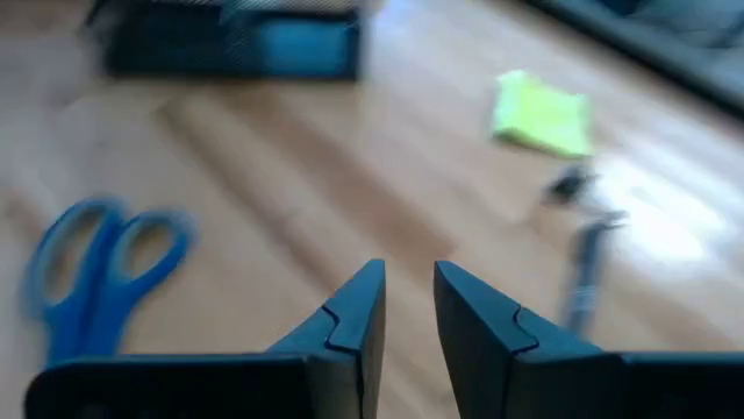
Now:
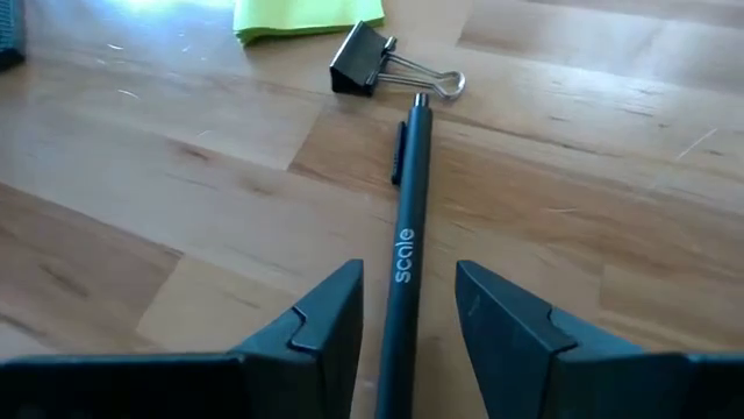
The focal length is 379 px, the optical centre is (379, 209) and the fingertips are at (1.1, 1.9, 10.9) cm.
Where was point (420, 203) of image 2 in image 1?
[595, 277]
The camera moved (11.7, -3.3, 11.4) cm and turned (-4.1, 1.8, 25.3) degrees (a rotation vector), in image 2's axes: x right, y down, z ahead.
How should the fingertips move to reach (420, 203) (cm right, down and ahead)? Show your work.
In image 1: (595, 277)
Lens distortion: small
Without the rotation = (595, 277) rotated by (4.1, -1.8, -25.3) degrees = (582, 155)
Parallax in x = 582 - 420 = 162 px
Pixels from centre = 582 - 379 = 203 px
Depth = (focal length × move right - pixels from centre × move ahead) / parallax = (379 × 11.7 - 203 × 11.4) / 162 = (4434.3 - 2314.2) / 162 = 2120.1 / 162 = 13.1 cm
Right of the camera = (x - centre x) × depth / focal length = (420 - 379) × 13.1 / 379 = 1.4 cm
Down from the camera = (y - centre y) × depth / focal length = (203 - 209) × 13.1 / 379 = -0.2 cm
From the fingertips = (right, down, depth) - fingertips = (1.4, -0.2, 13.1) - (1.1, 1.9, 10.9) = (0.3, -2.1, 2.2) cm
Between the fingers? no
